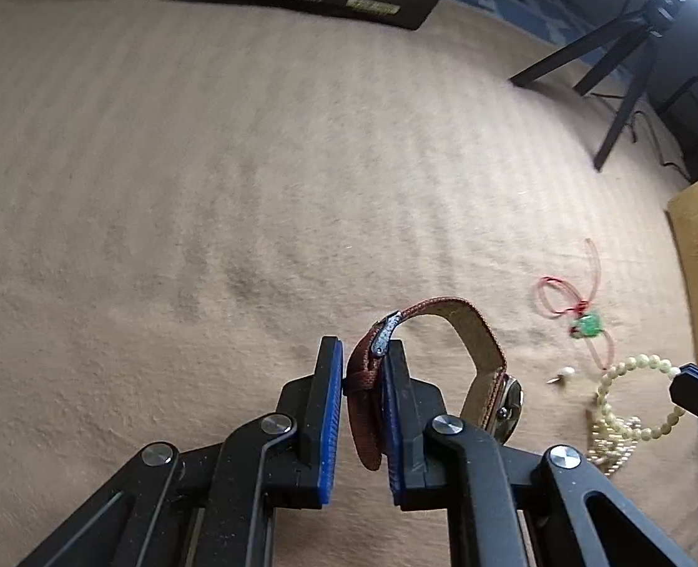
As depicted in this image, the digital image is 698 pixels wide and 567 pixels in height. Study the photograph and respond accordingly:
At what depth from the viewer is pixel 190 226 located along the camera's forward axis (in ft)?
0.573

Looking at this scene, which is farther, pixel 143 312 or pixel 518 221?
pixel 518 221

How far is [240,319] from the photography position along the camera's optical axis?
167 millimetres

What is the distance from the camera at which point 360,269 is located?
0.193m

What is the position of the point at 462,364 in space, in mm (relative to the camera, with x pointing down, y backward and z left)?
(43, -190, -58)

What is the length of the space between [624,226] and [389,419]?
12.84 inches

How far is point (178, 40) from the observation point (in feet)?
0.703

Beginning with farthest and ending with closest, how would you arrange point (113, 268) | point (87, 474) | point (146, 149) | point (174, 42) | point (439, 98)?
point (439, 98) > point (174, 42) > point (146, 149) > point (113, 268) > point (87, 474)

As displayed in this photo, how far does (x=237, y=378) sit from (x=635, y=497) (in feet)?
0.921

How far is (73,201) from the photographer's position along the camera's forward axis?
0.159 metres

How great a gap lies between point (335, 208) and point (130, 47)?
19.3cm

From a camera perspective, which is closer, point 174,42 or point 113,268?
point 113,268

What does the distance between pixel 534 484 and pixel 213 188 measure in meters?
0.185

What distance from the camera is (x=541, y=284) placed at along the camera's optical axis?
22.6 centimetres

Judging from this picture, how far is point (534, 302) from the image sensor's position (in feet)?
0.717

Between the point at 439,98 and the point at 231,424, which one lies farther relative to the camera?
the point at 439,98

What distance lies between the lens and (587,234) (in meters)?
0.261

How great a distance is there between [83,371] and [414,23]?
0.366 meters

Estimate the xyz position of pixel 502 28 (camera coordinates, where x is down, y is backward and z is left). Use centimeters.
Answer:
(-30.4, -36.2, -18.5)

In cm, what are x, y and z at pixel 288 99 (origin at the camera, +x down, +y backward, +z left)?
(-11.5, -22.1, 3.9)

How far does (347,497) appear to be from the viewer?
0.151 metres

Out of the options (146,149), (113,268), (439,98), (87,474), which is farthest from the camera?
(439,98)

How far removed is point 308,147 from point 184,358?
0.134 m
